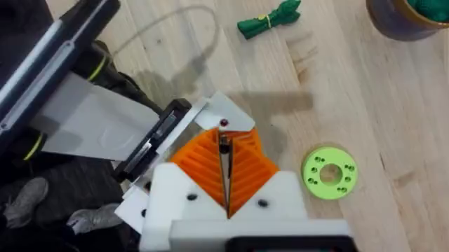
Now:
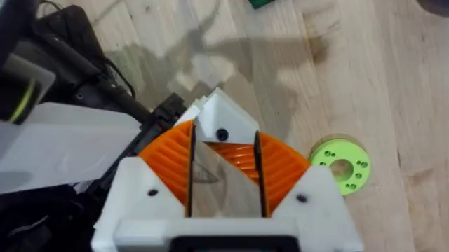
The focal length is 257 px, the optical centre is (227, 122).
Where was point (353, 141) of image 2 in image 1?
[340, 148]
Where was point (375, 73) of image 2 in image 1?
[351, 88]
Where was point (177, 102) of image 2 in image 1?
[186, 102]
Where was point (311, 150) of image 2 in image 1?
[303, 156]
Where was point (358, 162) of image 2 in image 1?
[345, 166]
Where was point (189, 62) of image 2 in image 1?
[193, 85]
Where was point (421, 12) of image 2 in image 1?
[382, 38]
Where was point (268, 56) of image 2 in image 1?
[260, 76]
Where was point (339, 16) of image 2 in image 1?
[316, 42]
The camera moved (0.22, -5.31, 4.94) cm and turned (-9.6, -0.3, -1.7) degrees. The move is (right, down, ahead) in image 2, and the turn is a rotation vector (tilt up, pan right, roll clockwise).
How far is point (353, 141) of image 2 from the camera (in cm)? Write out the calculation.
Match in image 1: (340, 148)
Lens distortion: small
With the camera's turn undone = (340, 148) rotated by (9.6, 0.3, 1.7) degrees = (341, 108)
Parallax in y = 108 - 141 = -33 px
Pixels from centre = 108 - 122 = -14 px
Depth = (focal length * move down - pixels from centre * move ahead) / parallax = (257 * (-5.31) - (-14) * 4.94) / (-33) = (-1364.67 - (-69.16)) / (-33) = -1295.51 / (-33) = 39.3 cm
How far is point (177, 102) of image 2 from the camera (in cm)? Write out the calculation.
Match in image 1: (186, 102)
Lens distortion: small
With the camera's turn undone = (186, 102) rotated by (9.6, 0.3, 1.7) degrees = (188, 56)
Parallax in y = 56 - 102 = -46 px
Pixels from centre = 56 - 122 = -66 px
Depth = (focal length * move down - pixels from centre * move ahead) / parallax = (257 * (-5.31) - (-66) * 4.94) / (-46) = (-1364.67 - (-326.04)) / (-46) = -1038.63 / (-46) = 22.6 cm
